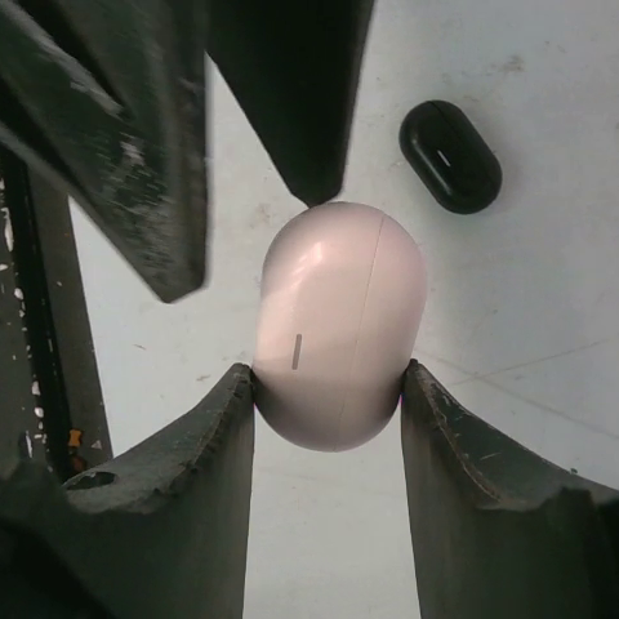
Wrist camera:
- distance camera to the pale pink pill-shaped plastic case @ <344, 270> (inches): 4.8
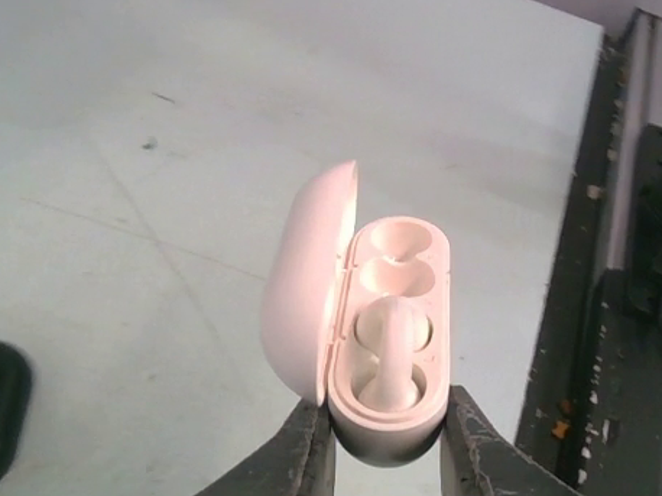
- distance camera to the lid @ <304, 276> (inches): 4.7
